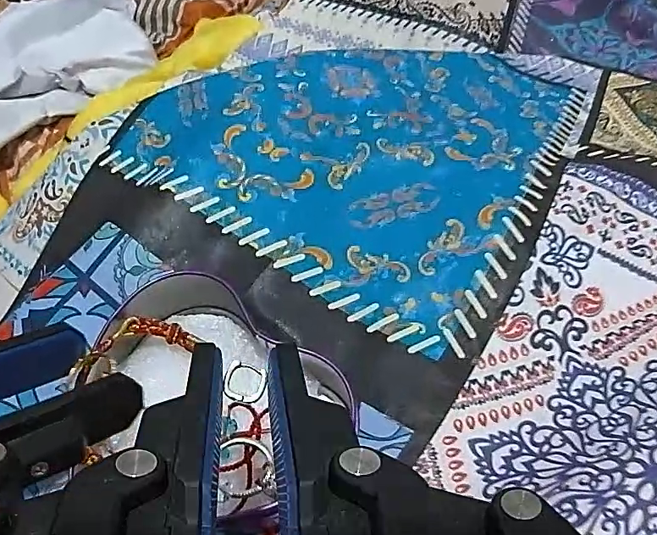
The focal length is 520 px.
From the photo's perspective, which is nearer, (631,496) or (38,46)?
(631,496)

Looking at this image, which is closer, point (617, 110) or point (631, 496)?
point (631, 496)

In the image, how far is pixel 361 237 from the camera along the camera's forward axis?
0.800 feet

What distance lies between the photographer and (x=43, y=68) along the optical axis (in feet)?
1.863

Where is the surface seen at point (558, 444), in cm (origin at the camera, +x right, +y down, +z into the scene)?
(8.8, 6.6, 17.6)

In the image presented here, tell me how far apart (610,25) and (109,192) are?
51.6cm

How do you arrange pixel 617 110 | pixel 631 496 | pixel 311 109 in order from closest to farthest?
pixel 631 496, pixel 311 109, pixel 617 110

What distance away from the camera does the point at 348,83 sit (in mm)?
295

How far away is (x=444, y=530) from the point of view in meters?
0.072

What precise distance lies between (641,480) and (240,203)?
8.09 inches

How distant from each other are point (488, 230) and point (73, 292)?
0.196m

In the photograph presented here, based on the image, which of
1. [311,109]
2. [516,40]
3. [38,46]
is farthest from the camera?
[38,46]

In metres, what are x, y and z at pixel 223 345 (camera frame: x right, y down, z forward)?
(-0.039, 0.030, 0.193)

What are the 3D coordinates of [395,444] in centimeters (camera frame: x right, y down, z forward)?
(2.7, 6.6, 18.9)

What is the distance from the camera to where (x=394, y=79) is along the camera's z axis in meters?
0.312

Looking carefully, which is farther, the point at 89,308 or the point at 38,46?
the point at 38,46

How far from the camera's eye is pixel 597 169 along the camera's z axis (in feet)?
0.822

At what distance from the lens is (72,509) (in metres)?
0.064

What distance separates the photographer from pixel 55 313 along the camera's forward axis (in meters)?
0.218

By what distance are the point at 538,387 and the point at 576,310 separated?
4.2 centimetres

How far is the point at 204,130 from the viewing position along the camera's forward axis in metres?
0.265

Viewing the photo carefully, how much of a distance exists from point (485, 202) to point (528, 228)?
2.5 cm

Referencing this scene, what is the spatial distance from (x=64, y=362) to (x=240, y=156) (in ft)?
0.464
